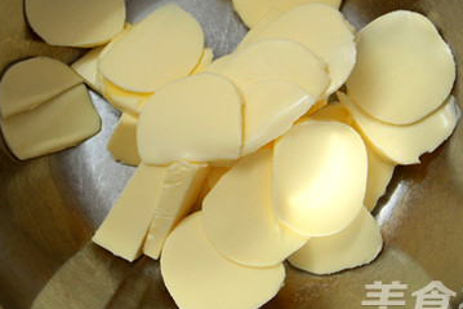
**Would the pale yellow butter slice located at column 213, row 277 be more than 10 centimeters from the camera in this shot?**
Yes.

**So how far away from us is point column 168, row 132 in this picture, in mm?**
About 291 millimeters.

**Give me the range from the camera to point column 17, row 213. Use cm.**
About 29.9 centimeters.

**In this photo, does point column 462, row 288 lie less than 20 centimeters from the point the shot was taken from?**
No.

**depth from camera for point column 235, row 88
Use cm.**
About 28.5 centimeters.

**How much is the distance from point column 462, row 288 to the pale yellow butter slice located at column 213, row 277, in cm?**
About 7.4 centimeters.

